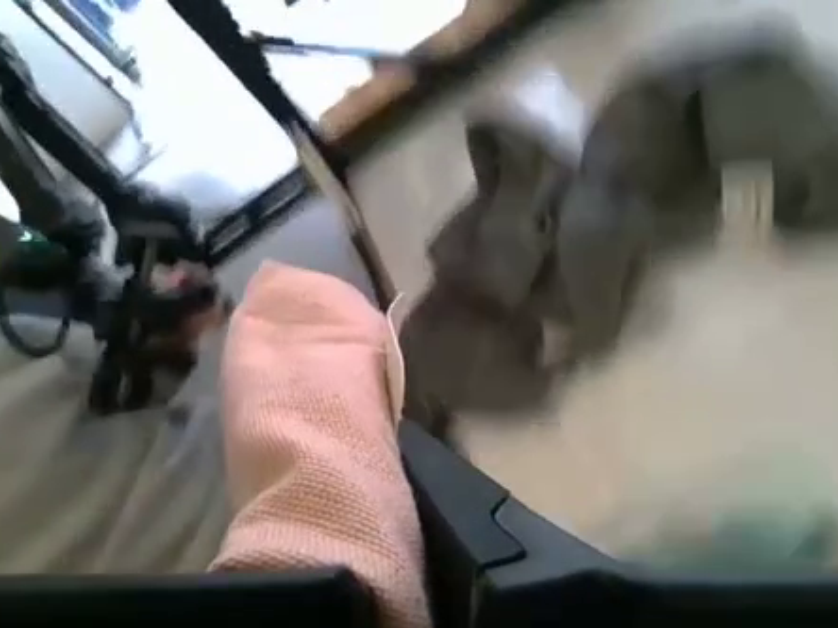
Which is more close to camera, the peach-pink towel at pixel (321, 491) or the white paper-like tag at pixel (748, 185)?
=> peach-pink towel
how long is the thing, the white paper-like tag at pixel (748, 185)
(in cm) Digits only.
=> 6.9
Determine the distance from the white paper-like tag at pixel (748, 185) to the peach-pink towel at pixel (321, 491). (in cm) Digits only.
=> 57.3
